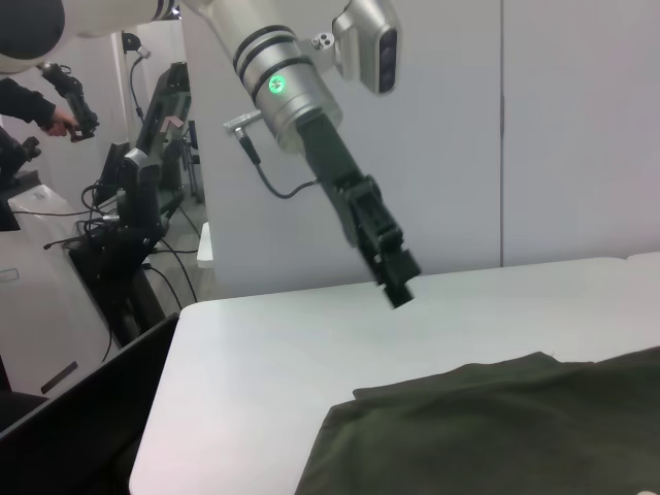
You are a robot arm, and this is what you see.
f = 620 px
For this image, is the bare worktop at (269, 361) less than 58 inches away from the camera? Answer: yes
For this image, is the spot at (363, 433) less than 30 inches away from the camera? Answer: yes
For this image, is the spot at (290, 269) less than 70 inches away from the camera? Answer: yes
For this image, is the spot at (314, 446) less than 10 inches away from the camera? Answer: no
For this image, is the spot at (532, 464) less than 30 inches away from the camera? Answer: yes
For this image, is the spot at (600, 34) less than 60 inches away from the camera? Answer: yes
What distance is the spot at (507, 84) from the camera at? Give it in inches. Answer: 32 inches
